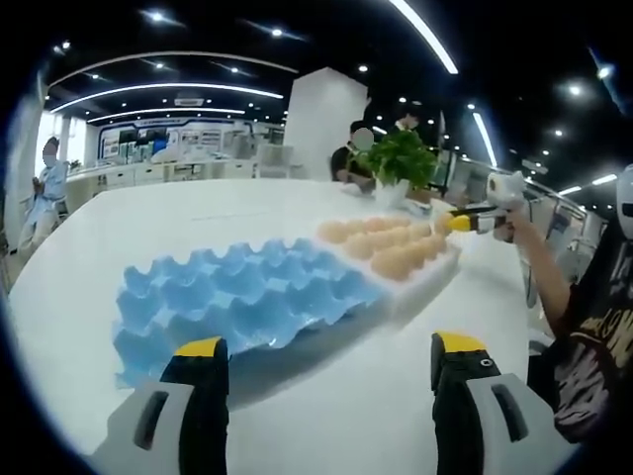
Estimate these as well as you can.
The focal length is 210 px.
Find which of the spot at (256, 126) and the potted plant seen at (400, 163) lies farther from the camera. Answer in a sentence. The spot at (256, 126) sits farther back.
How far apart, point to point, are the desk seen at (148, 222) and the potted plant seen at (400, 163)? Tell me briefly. Estimated: 81.4 cm.
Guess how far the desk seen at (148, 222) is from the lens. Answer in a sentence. Its depth is about 33.3 cm.
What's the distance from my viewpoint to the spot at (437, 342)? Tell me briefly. Estimated at 9.2 cm.
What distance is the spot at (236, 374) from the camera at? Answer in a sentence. That's 12.1 cm.
